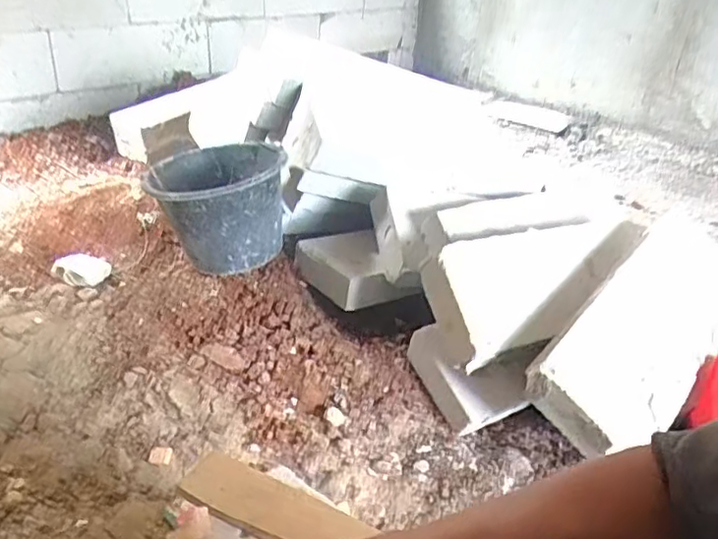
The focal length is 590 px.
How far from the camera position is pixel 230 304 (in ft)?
3.75

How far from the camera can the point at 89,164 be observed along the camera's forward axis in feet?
6.28

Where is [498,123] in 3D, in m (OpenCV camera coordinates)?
(0.616, -0.647, 2.625)

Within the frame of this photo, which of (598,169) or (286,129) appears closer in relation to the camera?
(286,129)

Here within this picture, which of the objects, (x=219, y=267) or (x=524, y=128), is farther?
(x=524, y=128)

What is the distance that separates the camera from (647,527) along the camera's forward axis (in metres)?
0.33

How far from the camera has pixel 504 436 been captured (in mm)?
1059

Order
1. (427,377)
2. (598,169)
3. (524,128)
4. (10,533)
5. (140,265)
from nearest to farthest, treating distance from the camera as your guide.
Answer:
(10,533)
(427,377)
(140,265)
(598,169)
(524,128)

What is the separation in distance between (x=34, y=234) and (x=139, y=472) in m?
0.76

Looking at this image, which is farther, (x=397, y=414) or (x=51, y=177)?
(x=51, y=177)

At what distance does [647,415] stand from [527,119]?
1.99m

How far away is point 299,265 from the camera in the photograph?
48.97 inches

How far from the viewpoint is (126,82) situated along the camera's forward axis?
2149mm

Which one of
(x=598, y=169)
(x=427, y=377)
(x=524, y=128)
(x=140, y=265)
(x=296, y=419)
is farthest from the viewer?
(x=524, y=128)

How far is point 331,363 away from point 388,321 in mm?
253

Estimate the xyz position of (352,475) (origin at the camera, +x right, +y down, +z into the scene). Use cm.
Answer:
(-1.0, 33.4, 96.1)

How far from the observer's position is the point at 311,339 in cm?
110.0

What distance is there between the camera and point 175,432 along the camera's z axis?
1003mm

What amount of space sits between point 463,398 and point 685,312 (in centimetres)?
66.3

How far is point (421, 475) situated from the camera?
0.97 metres

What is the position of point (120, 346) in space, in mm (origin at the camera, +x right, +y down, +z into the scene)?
(-443, 143, 1100)

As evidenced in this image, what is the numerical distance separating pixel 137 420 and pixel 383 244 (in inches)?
21.59

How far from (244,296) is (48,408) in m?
0.39
